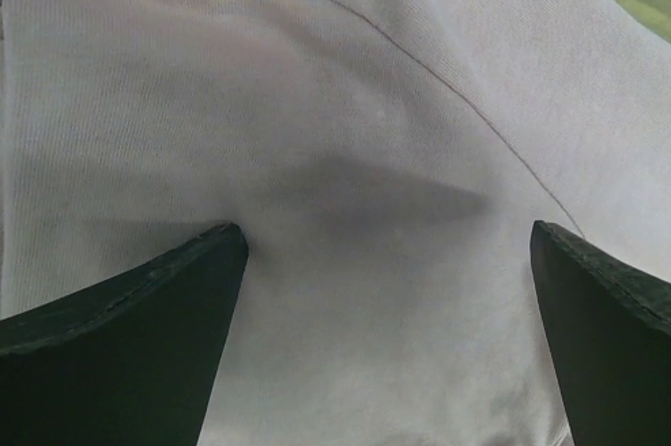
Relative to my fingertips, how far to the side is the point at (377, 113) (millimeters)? left by 2
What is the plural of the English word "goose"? Geese
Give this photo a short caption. Pale fabric between dark gripper fingers
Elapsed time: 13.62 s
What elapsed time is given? The elapsed time given is 13.62 s.
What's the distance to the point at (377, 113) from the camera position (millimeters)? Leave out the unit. 149
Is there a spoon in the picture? No
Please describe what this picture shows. A close-up of pale greyish fabric with a curved seam line, with two dark gripper fingers reaching in from the lower left and right.
